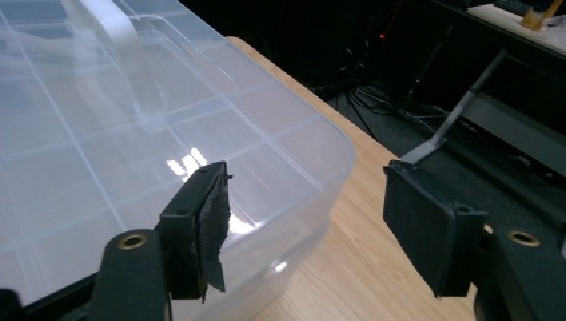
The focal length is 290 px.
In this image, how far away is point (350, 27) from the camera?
1.482m

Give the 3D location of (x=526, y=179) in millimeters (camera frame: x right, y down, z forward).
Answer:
(1382, 110, 1629)

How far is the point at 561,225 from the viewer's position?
142.0 cm

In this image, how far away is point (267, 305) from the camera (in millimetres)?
272

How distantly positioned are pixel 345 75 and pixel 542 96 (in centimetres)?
99.0

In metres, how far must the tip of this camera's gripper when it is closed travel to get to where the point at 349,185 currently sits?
0.308

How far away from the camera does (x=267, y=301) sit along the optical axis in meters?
0.265

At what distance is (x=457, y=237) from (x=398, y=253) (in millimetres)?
307

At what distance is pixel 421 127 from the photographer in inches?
71.12

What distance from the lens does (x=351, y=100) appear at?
72.85 inches

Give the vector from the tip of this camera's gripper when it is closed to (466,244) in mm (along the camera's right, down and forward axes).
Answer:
(35, 13, -44)

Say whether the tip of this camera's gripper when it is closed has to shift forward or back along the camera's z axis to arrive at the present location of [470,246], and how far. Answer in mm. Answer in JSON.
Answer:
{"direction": "back", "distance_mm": 44}

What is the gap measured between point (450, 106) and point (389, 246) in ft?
6.007

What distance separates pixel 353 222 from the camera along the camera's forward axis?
362mm

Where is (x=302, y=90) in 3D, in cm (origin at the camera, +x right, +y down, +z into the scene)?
(3.9, -13.6, 56.4)

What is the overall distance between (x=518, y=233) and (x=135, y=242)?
0.282 feet

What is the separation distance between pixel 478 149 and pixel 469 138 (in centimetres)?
9.3

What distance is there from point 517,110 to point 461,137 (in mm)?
367

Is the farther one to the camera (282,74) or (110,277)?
(282,74)

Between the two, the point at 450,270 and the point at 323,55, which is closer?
the point at 450,270

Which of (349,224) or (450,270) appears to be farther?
(349,224)

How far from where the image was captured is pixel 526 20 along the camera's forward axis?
93.3cm

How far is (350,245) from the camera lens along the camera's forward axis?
338 millimetres

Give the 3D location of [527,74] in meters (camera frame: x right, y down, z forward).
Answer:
(1.199, -0.421, 1.407)

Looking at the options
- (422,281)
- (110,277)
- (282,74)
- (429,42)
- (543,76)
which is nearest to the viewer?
(110,277)

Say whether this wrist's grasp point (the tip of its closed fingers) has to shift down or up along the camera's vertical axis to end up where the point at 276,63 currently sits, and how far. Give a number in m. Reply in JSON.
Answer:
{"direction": "up", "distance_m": 0.551}

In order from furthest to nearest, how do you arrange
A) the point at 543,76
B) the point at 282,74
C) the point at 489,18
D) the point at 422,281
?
the point at 543,76 > the point at 489,18 > the point at 282,74 > the point at 422,281
